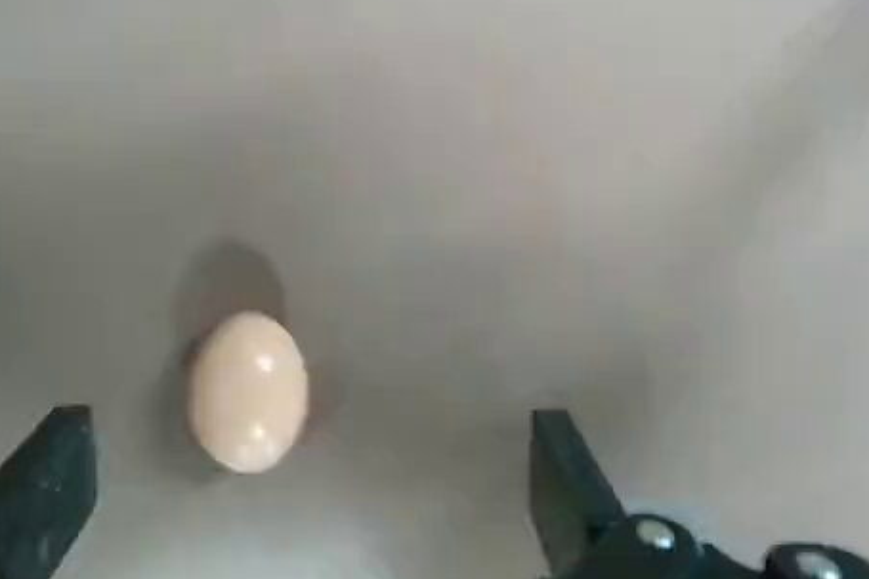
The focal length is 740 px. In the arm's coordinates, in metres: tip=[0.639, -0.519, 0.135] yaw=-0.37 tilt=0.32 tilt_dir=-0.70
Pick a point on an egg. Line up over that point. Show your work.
Egg: at (249, 400)
Spot straight below the gripper: (237, 247)
Offset right in the picture ≈ -0.003 m
Offset up in the picture ≈ -0.044 m
Picture right, in the arm's axes = (cos(yaw), sin(yaw)) = (cos(-0.37), sin(-0.37)) = (0.932, -0.362)
Picture up, in the arm's axes = (-sin(yaw), cos(yaw)) = (0.362, 0.932)
Move = offset right × picture right + offset up × picture up = -0.003 × (0.932, -0.362) + (-0.044) × (0.362, 0.932) = (-0.019, -0.040) m
Goal = tip + move = (0.639, -0.519) + (-0.019, -0.040) = (0.620, -0.559) m
Length of the move = √((-0.019)² + (-0.040)²) = 0.044 m
Already lined up (within 0.02 m)? 0.044 ≥ 0.02, so no
